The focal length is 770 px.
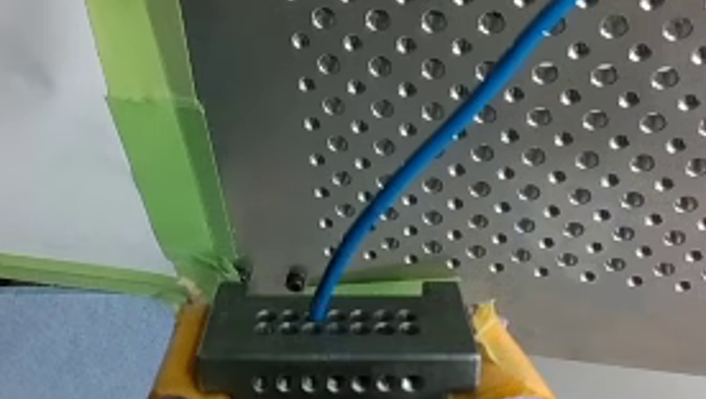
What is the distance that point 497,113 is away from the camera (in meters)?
0.312

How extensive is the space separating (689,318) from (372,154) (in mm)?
175

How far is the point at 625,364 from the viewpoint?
0.414m

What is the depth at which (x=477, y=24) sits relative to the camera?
28.5cm

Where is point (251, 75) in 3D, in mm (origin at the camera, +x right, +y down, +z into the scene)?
(-42, -52, 321)

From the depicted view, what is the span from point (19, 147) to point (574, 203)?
267 mm

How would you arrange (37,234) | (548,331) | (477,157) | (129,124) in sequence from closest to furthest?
(477,157)
(129,124)
(548,331)
(37,234)

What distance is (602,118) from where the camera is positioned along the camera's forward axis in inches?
12.12

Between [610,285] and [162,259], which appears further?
[162,259]

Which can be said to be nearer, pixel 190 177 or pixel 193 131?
pixel 193 131

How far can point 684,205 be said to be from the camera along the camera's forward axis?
331 mm

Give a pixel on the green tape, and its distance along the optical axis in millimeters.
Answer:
(149, 60), 324 millimeters

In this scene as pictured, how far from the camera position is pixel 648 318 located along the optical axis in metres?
0.383

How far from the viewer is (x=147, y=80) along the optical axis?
333 mm

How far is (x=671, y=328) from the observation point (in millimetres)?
385

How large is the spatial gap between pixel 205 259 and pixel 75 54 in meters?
0.136

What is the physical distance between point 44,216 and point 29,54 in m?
0.115

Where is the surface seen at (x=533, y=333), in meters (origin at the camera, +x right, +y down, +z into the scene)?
(0.096, 0.071, 0.411)
